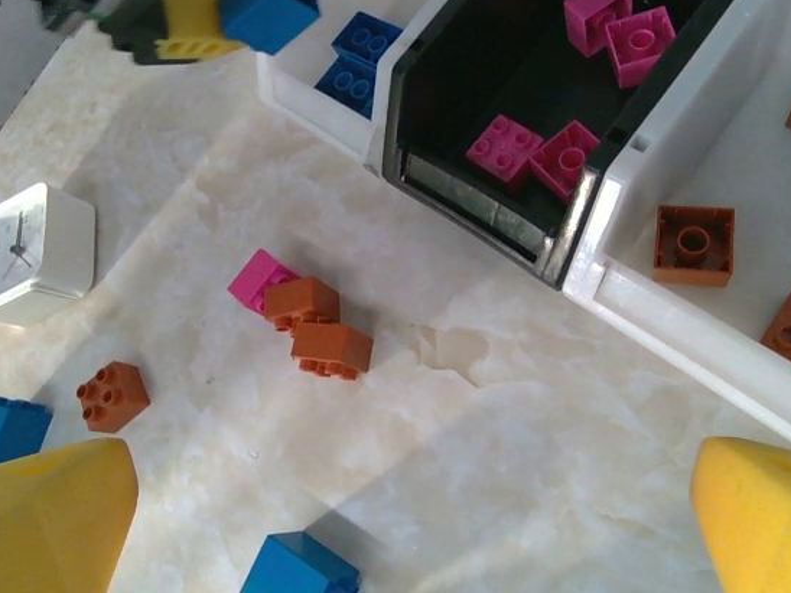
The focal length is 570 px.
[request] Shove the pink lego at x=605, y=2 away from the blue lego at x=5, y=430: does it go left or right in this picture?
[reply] Right.
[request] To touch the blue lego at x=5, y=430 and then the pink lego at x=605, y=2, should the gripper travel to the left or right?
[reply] Right.
